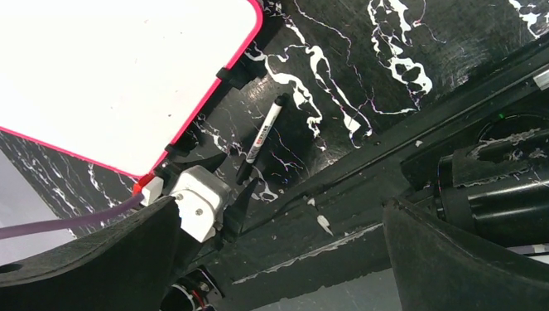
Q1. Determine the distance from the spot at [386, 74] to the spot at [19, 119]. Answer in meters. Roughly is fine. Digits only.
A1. 0.44

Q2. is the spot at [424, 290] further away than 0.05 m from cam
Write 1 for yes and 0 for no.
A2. 1

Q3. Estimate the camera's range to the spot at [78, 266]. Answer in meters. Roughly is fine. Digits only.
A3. 0.08

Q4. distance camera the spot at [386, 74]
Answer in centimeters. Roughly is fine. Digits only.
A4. 32

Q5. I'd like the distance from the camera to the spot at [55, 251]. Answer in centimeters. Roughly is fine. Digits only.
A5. 9

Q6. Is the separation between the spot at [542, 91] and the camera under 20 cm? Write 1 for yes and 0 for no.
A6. 0

